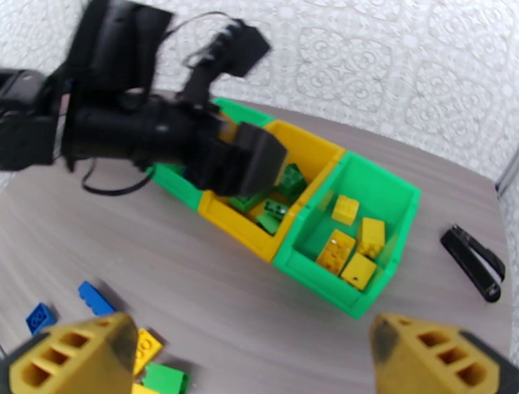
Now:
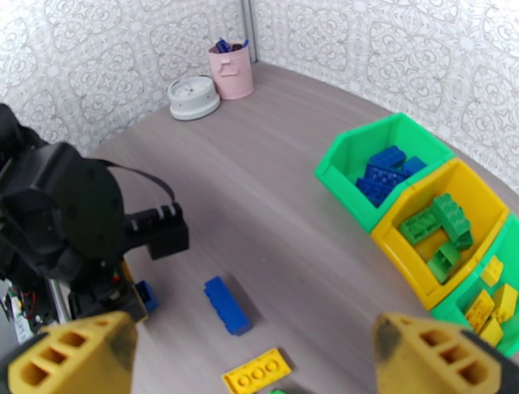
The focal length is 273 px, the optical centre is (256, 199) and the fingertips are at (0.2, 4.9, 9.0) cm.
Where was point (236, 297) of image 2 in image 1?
[105, 294]
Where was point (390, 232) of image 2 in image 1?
[212, 205]
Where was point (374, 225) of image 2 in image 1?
[197, 203]
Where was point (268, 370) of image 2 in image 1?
[144, 348]
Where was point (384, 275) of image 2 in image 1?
[224, 244]
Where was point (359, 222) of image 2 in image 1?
[187, 205]
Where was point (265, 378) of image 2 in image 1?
[144, 356]
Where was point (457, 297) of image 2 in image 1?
[291, 242]
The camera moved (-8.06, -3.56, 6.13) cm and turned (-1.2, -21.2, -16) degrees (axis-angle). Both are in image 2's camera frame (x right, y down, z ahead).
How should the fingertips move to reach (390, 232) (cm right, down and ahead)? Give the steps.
Same point in image 1: (212, 205)
Lens distortion: too large to triangulate
Estimated depth ≈ 27.9 cm
Right of the camera ≈ 15.2 cm
Down from the camera ≈ 3.8 cm
Offset = (right, down, depth) − fingertips = (15.2, 3.8, 27.9) − (0.2, 4.9, 9.0) = (15.0, -1.1, 18.9) cm
Is that point where the fingertips would close? no
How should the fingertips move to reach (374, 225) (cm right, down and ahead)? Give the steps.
Same point in image 1: (197, 203)
Lens distortion: too large to triangulate
Estimated depth ≈ 29.4 cm
Right of the camera ≈ 13.7 cm
Down from the camera ≈ 2.9 cm
Offset = (right, down, depth) − fingertips = (13.7, 2.9, 29.4) − (0.2, 4.9, 9.0) = (13.5, -2.0, 20.4) cm
Is that point where the fingertips would close? no
